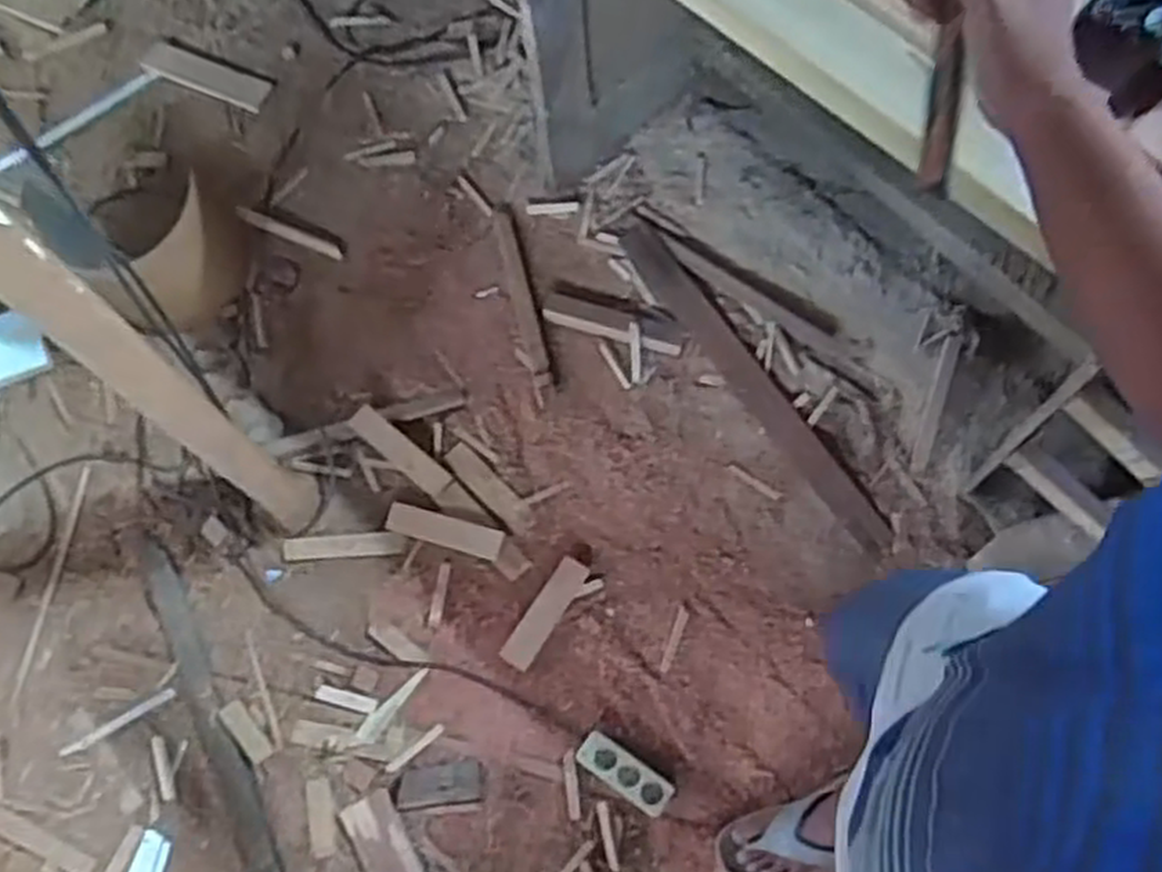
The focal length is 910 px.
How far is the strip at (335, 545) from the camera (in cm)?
154.8
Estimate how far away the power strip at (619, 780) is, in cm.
144.9
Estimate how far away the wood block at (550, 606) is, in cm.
153.1
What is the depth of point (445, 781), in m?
1.48
